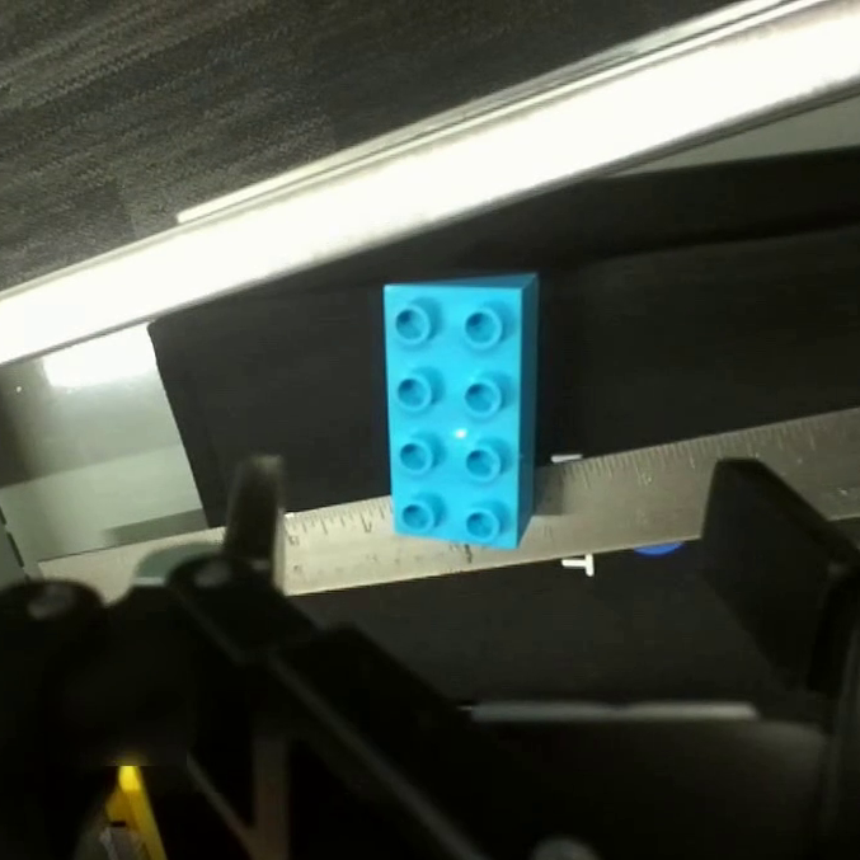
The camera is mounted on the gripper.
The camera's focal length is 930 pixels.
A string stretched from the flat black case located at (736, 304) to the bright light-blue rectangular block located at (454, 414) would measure 8 centimetres.
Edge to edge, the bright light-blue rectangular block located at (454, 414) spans 4 centimetres.
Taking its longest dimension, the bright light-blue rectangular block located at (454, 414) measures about 7 centimetres.
